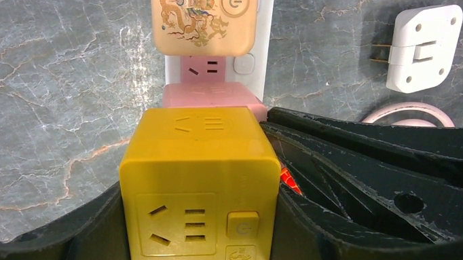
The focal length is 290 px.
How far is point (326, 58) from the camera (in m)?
0.255
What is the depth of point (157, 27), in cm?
15.4
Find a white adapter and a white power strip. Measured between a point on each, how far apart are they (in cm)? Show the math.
White adapter: pixel (427, 25), depth ≈ 22.2 cm
White power strip: pixel (247, 66), depth ≈ 21.1 cm
Offset in the image plane ≈ 14.3 cm
Depth offset = 22.2 - 21.1 = 1.1 cm
Straight-line distance = √(offset in the image plane² + depth offset²) = √(14.3² + 1.1²) = 14.3 cm
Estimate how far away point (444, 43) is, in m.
0.234
